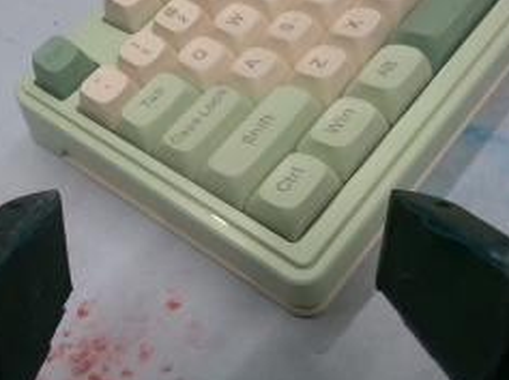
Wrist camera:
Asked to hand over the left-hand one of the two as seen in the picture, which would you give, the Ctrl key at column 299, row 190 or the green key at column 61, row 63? the green key
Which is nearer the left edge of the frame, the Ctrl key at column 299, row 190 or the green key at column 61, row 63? the green key
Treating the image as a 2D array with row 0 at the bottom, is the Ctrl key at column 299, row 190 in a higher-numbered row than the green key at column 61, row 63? no
